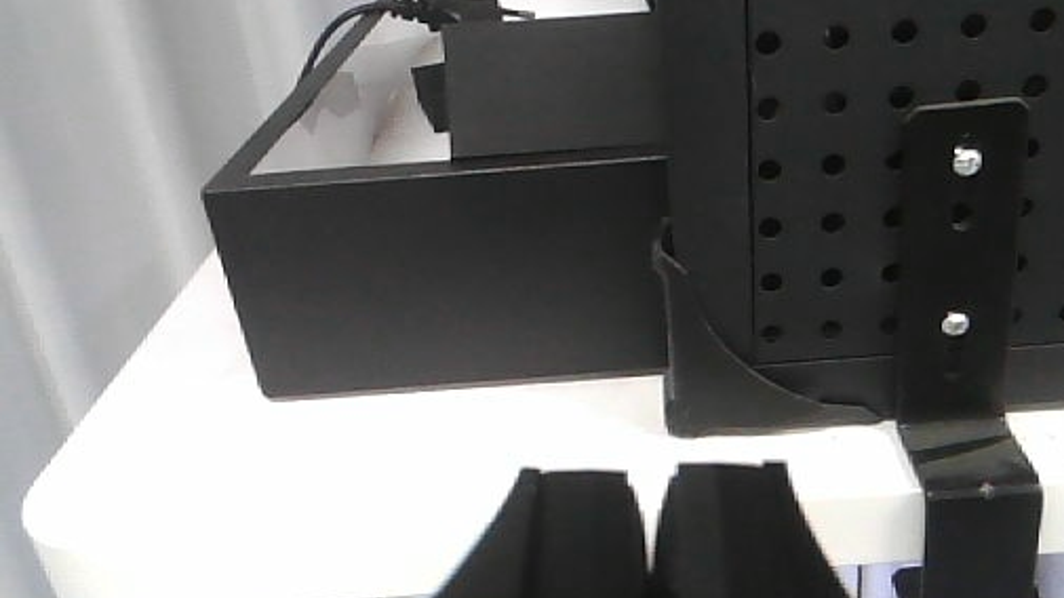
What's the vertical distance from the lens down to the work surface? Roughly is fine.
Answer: around 209 mm
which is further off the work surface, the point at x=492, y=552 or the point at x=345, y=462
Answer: the point at x=492, y=552
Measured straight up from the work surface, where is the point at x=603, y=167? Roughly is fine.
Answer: around 69 mm
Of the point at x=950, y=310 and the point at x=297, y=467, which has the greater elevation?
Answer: the point at x=950, y=310
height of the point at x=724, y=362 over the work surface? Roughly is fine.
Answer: around 27 mm
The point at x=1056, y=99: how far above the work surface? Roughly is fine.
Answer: around 94 mm
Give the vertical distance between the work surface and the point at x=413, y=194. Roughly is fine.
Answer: around 66 mm
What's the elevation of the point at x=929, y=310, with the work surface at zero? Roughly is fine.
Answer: around 40 mm
